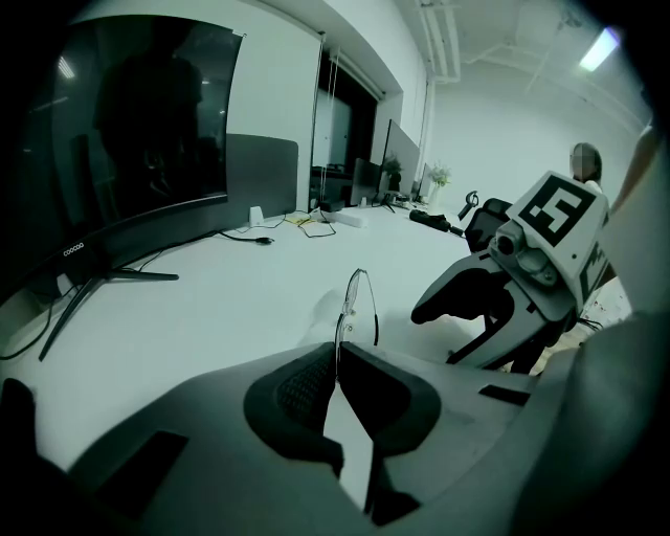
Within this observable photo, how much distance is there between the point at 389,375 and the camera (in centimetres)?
6.4

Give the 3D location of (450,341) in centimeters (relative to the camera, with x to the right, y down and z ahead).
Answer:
(15.7, 10.4, 17.7)

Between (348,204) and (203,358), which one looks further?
(348,204)

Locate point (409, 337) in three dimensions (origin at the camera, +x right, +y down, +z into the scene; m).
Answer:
(0.096, 0.092, 0.184)

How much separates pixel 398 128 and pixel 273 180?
73.8 centimetres

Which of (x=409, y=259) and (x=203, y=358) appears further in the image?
(x=409, y=259)

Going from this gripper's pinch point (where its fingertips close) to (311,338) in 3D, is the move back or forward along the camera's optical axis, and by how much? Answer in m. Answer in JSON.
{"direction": "forward", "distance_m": 0.063}

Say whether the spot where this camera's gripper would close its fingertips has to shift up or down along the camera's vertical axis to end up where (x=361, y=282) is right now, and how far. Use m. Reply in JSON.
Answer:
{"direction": "up", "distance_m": 0.026}

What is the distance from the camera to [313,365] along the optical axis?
79 millimetres

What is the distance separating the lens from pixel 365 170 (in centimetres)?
79.1

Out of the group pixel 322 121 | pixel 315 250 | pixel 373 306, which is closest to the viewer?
pixel 373 306

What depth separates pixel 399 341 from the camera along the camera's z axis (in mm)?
178

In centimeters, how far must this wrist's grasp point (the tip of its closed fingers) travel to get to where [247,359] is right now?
11.5

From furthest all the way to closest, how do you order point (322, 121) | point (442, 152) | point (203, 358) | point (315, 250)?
point (442, 152) > point (322, 121) > point (315, 250) > point (203, 358)

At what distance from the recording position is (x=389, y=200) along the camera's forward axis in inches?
47.14

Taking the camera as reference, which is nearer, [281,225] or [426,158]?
[281,225]

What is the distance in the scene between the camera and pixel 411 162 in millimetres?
992

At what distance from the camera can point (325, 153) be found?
3.851ft

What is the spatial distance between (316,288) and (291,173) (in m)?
0.430

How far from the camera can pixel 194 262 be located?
26.2 cm

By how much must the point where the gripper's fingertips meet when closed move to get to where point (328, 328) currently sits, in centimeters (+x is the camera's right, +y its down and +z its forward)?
(-1.8, 2.3, 7.8)

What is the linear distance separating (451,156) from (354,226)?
8.753ft

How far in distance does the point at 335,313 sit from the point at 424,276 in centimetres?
21.6

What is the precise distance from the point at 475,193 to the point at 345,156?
1.672 meters

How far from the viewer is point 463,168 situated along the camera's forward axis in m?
1.792

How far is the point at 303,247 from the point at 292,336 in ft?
0.751

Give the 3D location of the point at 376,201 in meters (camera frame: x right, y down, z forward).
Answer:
(0.275, -0.445, 1.014)
